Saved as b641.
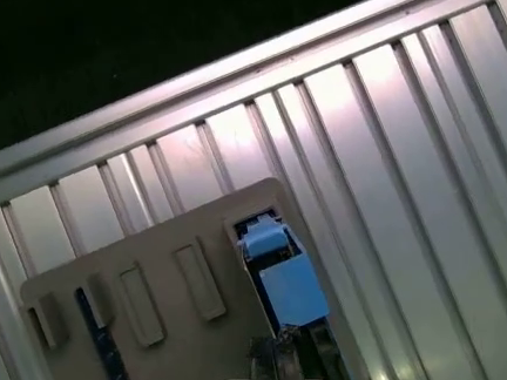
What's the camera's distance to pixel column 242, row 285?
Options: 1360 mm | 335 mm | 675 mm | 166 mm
335 mm
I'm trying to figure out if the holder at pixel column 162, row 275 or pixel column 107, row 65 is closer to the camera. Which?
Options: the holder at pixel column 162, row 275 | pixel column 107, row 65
the holder at pixel column 162, row 275
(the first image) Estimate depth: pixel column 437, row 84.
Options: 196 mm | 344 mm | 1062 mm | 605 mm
344 mm
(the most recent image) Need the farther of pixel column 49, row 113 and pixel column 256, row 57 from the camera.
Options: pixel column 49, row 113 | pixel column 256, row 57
pixel column 49, row 113
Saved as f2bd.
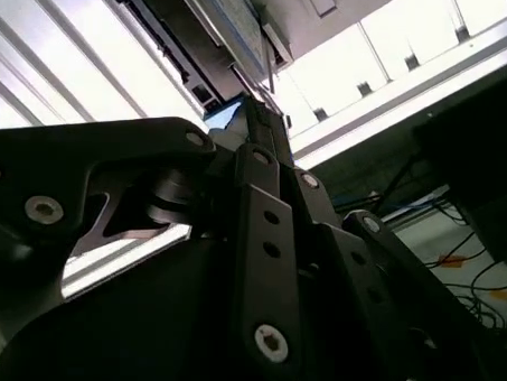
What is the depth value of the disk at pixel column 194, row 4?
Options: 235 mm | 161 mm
161 mm
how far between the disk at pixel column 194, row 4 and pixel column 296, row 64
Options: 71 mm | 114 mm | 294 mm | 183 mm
183 mm
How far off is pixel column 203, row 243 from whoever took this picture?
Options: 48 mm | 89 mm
89 mm
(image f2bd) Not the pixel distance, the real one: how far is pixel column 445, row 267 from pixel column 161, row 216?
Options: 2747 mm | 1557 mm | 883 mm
1557 mm
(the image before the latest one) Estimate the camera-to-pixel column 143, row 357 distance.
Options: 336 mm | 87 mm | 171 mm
336 mm
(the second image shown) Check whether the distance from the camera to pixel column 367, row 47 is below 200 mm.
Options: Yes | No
No
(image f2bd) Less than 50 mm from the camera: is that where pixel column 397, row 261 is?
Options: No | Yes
No
